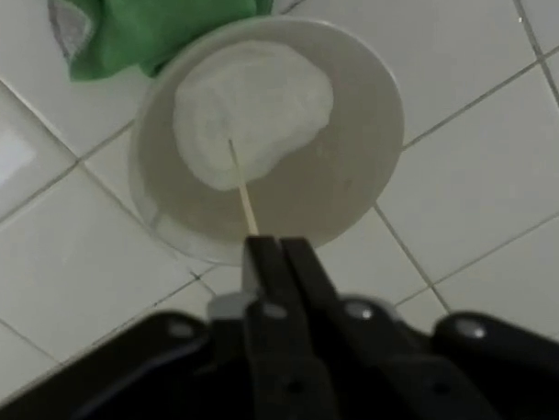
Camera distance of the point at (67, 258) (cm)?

The camera is separated from the point at (67, 258) by 38.4 cm.

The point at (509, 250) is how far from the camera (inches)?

The depth of the point at (509, 250) is 18.3 in.

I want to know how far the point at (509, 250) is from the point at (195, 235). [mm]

Going straight from the point at (509, 250) to the point at (195, 235) covers 228 mm.

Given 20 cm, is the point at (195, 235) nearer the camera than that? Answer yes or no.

No

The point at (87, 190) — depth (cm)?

Measured from the camera, the point at (87, 190) is 36.0 cm away.

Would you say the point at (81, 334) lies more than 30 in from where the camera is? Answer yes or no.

No

